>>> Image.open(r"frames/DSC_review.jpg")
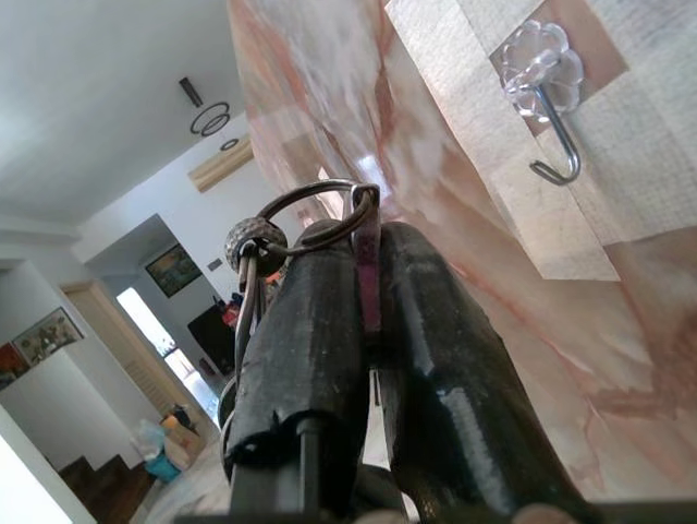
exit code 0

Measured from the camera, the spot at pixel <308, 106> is 32 cm away.
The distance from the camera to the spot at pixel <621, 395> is 14 cm.
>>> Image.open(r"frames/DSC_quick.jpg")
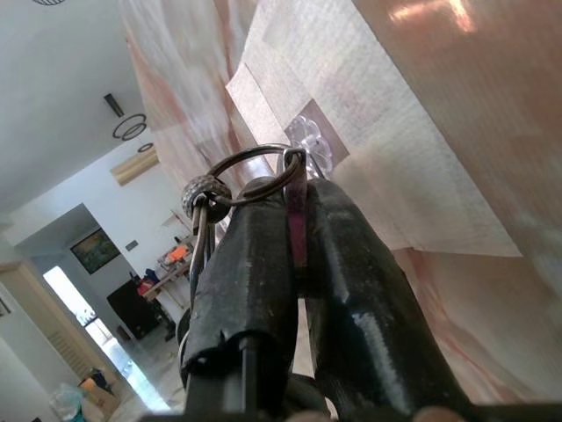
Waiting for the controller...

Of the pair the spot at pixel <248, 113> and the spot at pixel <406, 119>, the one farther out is the spot at pixel <248, 113>.
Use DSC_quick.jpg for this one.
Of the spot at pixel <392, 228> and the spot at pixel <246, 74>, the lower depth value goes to the spot at pixel <392, 228>.
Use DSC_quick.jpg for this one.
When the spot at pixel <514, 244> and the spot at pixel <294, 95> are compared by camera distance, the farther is the spot at pixel <294, 95>.
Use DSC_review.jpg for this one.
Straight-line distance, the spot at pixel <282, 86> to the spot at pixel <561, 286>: 29 cm.
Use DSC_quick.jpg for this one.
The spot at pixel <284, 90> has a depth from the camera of 11 cm.
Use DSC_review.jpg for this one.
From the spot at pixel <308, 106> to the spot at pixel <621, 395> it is 26 cm.
